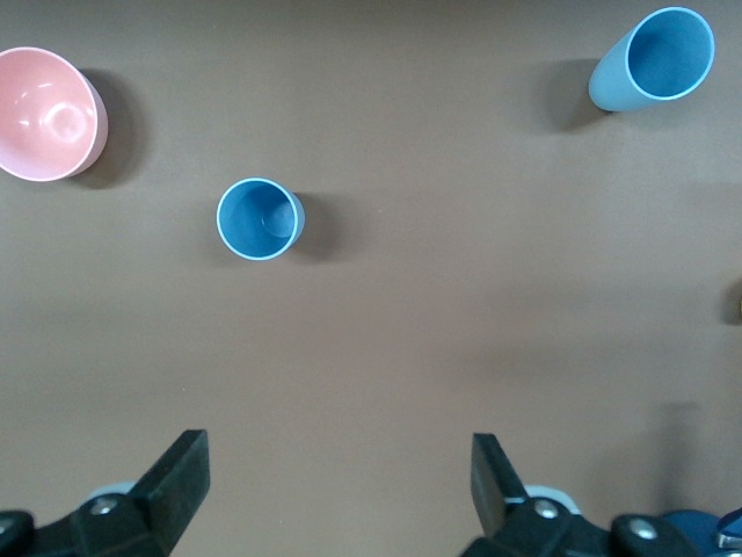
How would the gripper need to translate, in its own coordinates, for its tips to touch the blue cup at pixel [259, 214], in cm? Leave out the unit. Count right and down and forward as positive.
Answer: -12, -9, 37
